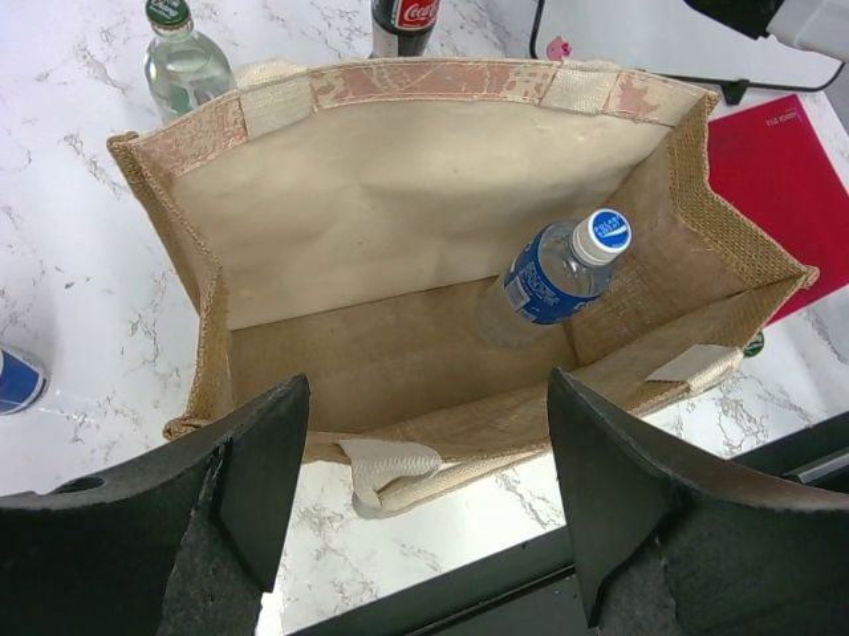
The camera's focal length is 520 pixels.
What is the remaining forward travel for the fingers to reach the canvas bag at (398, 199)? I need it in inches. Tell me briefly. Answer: 9.1 inches or so.
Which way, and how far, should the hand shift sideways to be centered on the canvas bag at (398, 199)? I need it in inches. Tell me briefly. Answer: About 0.9 inches left.
